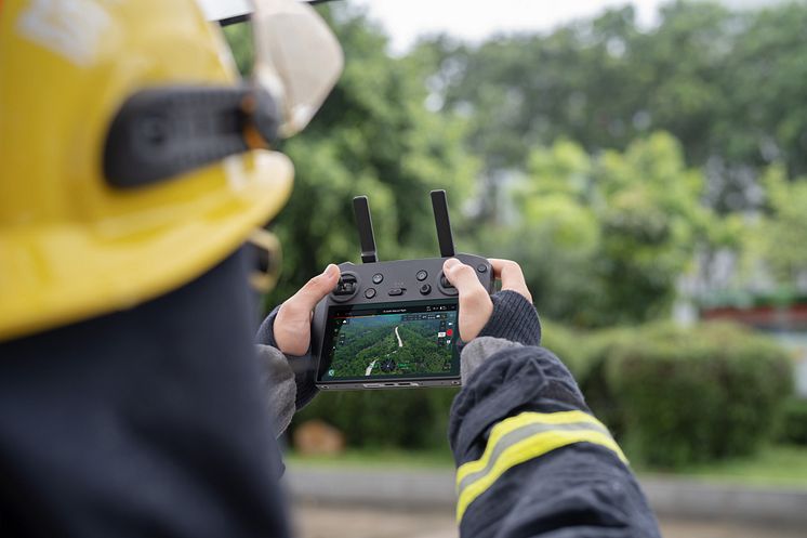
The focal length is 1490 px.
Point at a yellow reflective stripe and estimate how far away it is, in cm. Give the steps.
Pixel: (528, 448)
Endpoints: (459, 479), (595, 420)
Span in pixels = sqrt((595 - 459)^2 + (479 - 420)^2) = 148 px
True span ≈ 12.3 cm
Distance = focal length * true span / span in pixels = 1490 * 12.3 / 148 = 123.8 cm
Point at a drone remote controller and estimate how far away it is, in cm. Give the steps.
Pixel: (392, 316)
Endpoints: (342, 388), (450, 223)
Span in pixels = sqrt((450 - 342)^2 + (388 - 223)^2) = 197 px
True span ≈ 18.4 cm
Distance = focal length * true span / span in pixels = 1490 * 18.4 / 197 = 139.2 cm
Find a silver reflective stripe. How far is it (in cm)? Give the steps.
Pixel: (523, 436)
Endpoints: (458, 484), (598, 424)
Span in pixels = sqrt((598 - 458)^2 + (484 - 424)^2) = 152 px
True span ≈ 12.7 cm
Distance = focal length * true span / span in pixels = 1490 * 12.7 / 152 = 124.5 cm
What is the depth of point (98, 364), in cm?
114.2
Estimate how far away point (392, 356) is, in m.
1.392
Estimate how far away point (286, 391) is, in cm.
136.6
